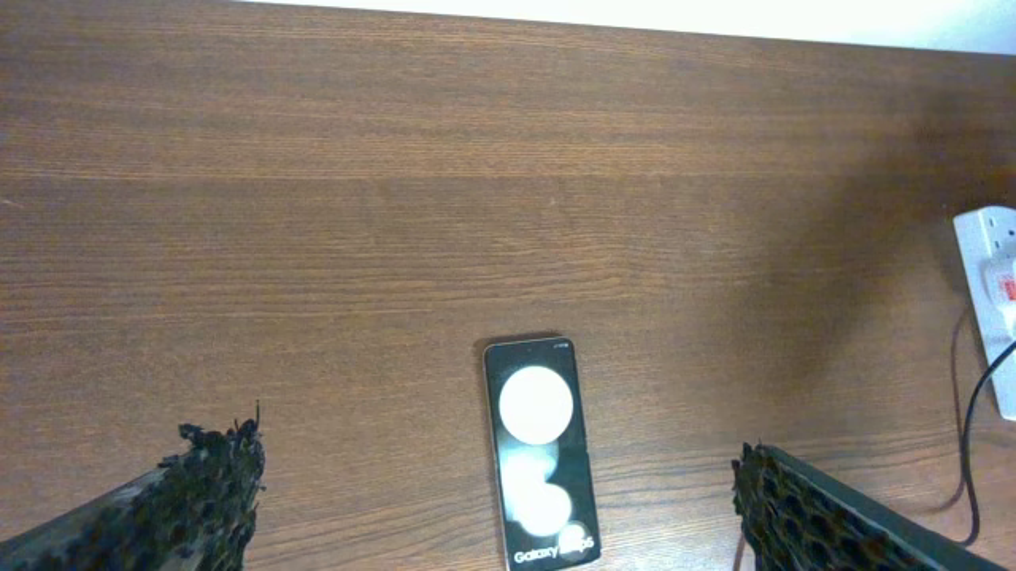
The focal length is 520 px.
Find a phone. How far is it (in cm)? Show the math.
Pixel: (537, 422)
Opposite edges: (496, 459), (586, 449)
Size in pixels = sqrt((586 - 496)**2 + (459 - 449)**2) = 91 px
True size ~ 6.9 cm
Distance from the camera = focal length * true size / size in pixels = 520 * 6.9 / 91 = 39.4 cm
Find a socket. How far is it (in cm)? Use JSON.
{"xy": [986, 227], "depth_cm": 50.0}
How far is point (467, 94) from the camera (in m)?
0.429
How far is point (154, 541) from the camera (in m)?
0.072
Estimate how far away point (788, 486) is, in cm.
8.5
